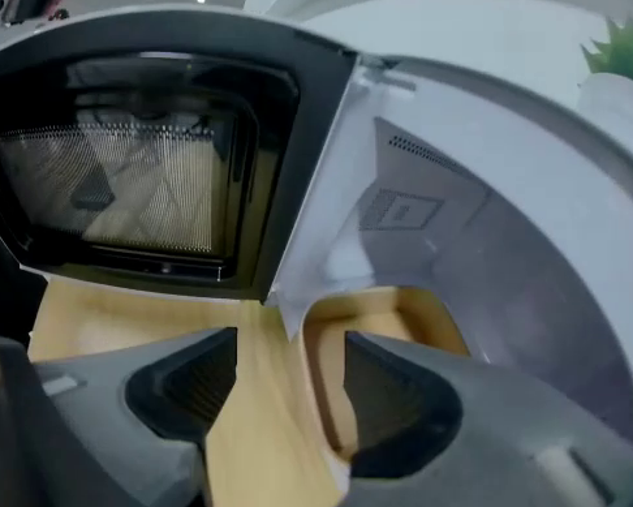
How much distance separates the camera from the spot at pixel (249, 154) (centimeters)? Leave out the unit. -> 12.6
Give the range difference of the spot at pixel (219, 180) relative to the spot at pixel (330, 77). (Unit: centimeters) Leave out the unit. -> 4.6
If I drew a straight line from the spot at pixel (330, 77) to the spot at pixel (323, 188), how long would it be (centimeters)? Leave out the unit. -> 9.2
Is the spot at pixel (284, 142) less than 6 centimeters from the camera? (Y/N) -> N
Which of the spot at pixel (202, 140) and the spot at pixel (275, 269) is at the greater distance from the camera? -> spot at pixel (275, 269)
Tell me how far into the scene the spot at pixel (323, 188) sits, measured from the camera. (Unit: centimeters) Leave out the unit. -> 17.4
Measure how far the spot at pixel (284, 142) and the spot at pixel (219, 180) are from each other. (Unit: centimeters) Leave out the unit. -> 6.2
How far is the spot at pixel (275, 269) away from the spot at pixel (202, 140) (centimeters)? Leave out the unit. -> 15.4
